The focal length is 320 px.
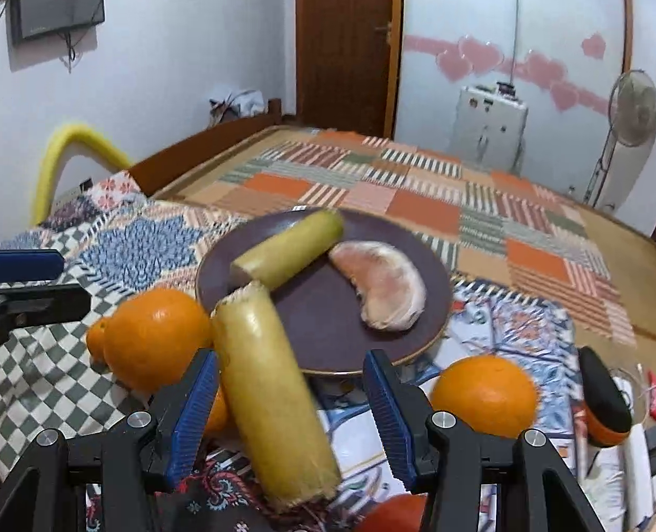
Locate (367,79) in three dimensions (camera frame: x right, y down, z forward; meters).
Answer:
(0.359, -1.504, 2.312)

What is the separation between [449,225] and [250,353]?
69.4 centimetres

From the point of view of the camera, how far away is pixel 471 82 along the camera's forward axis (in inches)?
63.18

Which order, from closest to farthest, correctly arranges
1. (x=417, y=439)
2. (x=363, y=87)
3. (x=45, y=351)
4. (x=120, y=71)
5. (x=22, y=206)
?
(x=417, y=439) → (x=45, y=351) → (x=22, y=206) → (x=120, y=71) → (x=363, y=87)

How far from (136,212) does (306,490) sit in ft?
1.230

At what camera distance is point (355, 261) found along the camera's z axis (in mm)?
258

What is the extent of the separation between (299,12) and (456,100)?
1540mm

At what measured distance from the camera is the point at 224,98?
72.19 inches

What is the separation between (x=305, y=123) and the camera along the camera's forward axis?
2.737 m

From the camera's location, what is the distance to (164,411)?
71 millimetres

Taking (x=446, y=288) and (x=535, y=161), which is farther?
(x=535, y=161)

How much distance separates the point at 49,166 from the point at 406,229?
1.283 meters

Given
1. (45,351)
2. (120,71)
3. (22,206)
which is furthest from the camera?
(120,71)

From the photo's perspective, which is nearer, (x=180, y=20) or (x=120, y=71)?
(x=120, y=71)

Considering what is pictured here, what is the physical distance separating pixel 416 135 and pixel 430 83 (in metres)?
0.367

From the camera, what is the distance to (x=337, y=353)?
0.631 ft

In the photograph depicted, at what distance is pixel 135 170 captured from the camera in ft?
2.248

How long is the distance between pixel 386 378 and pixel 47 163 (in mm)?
1364

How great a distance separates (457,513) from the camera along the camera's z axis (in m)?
0.044

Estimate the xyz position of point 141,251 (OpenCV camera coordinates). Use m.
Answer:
(-0.190, -0.017, 0.294)

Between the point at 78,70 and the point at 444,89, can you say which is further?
the point at 444,89

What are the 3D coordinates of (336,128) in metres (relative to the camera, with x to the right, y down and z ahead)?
(0.098, -1.198, 2.660)

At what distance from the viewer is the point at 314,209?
32.2 centimetres
